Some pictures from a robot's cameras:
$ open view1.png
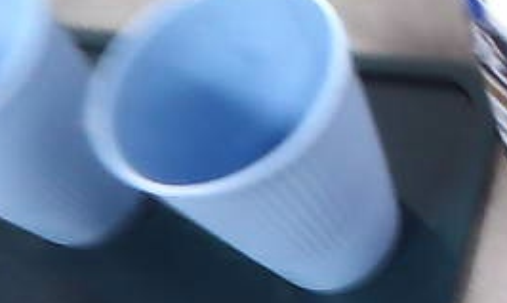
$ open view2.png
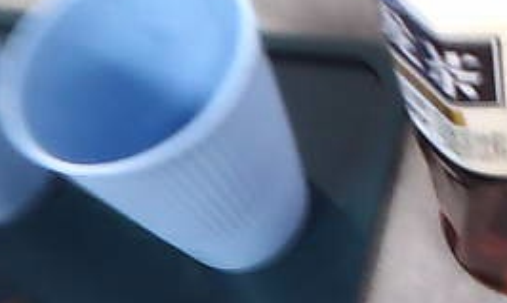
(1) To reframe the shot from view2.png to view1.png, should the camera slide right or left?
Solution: Left
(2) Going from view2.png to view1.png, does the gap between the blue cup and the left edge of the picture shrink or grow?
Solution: Grow
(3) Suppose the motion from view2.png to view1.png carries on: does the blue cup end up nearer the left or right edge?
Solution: Right
